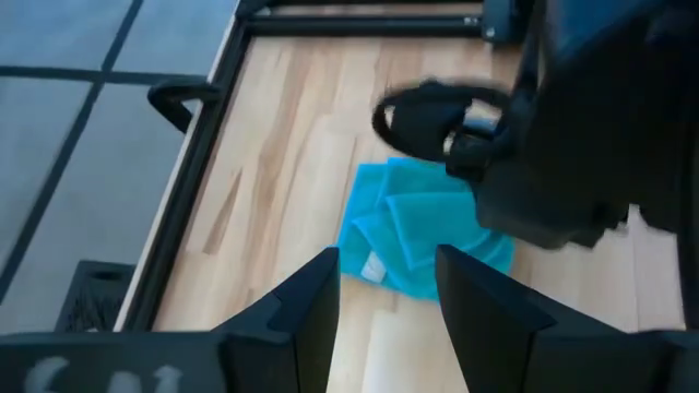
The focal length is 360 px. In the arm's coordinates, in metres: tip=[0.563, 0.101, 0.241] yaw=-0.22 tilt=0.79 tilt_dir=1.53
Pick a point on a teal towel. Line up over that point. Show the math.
Teal towel: pixel (421, 223)
Going straight down, the gripper lands at: (412, 327)
Error right in the picture ≈ 0.015 m
Error up in the picture ≈ 0.094 m
Picture right, in the arm's axes = (cos(yaw), sin(yaw)) = (cos(-0.22), sin(-0.22)) = (0.976, -0.218)
Picture up, in the arm's axes = (-sin(yaw), cos(yaw)) = (0.218, 0.976)
Move = error right * picture right + error up * picture up = 0.015 * (0.976, -0.218) + 0.094 * (0.218, 0.976) = (0.035, 0.088) m
Target = tip + move = (0.563, 0.101) + (0.035, 0.088) = (0.598, 0.189) m
Length of the move = sqrt(0.035^2 + 0.088^2) = 0.095 m
Lined up before the move (within 0.02 m)? 0.095 >= 0.02, so no
